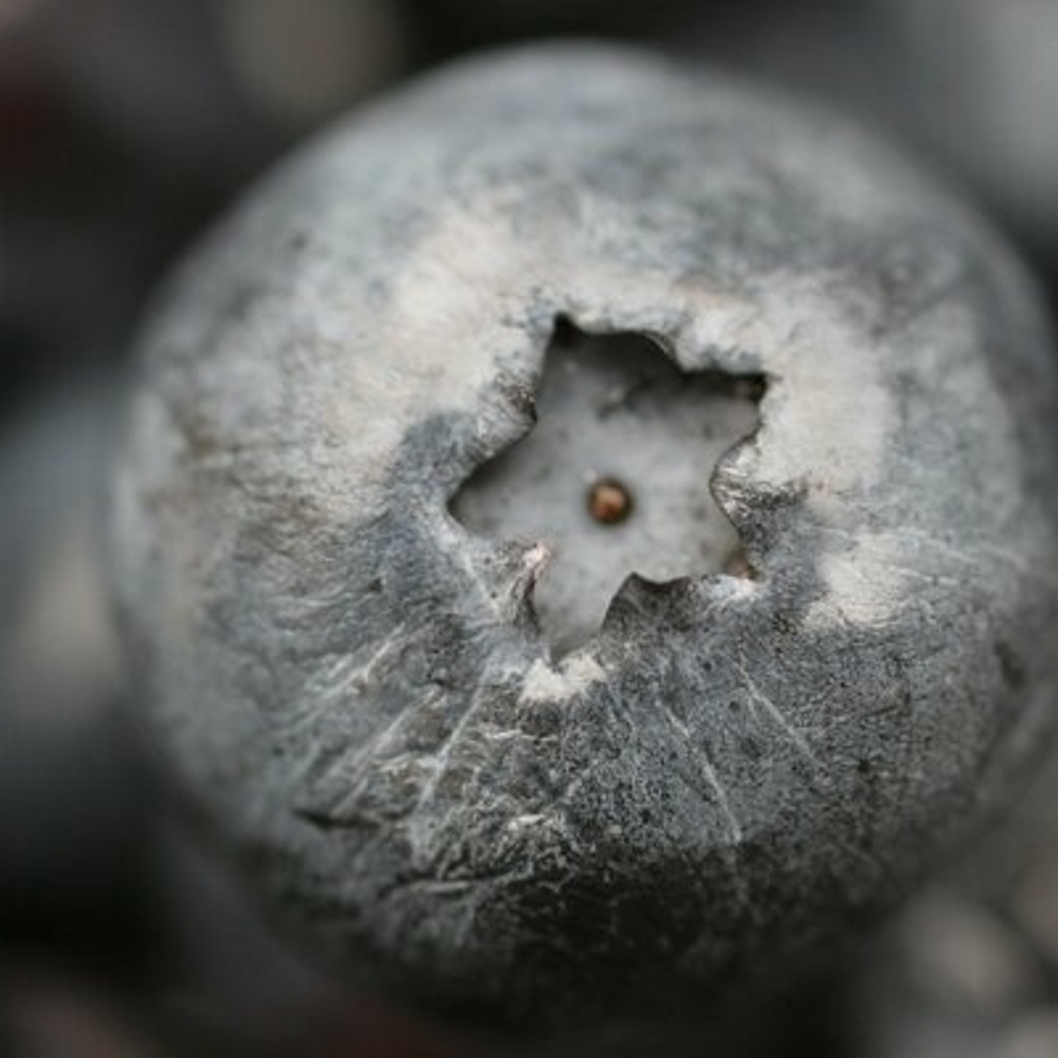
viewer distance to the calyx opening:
0.04 m
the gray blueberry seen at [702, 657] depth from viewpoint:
0.04 m
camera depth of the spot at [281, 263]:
0.05 m
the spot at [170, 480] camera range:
0.05 m
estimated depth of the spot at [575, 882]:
0.04 m
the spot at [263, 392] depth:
0.05 m
